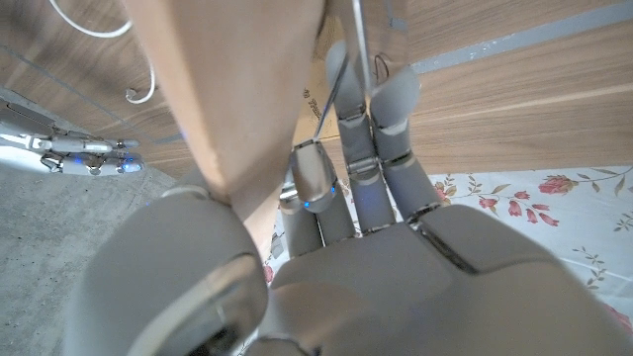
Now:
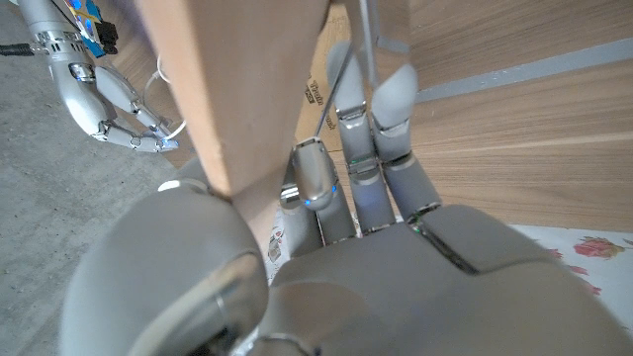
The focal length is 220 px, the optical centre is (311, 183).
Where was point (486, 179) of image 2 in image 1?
[468, 139]
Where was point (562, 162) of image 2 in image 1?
[537, 119]
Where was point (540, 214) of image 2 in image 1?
[513, 162]
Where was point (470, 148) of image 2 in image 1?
[455, 115]
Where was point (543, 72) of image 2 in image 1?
[532, 40]
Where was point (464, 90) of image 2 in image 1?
[453, 62]
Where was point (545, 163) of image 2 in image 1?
[523, 121]
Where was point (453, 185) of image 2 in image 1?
[438, 147]
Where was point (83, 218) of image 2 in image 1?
[56, 238]
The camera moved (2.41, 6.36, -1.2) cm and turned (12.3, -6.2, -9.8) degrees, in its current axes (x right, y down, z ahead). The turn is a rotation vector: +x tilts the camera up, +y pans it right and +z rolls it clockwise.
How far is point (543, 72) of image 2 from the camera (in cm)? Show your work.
In image 1: (532, 40)
Lens distortion: small, but non-square pixels can throw off triangulation
Depth by eye ≈ 23.6 cm
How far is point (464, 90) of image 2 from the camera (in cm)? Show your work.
In image 1: (453, 62)
Lens distortion: small, but non-square pixels can throw off triangulation
Depth by eye ≈ 27.9 cm
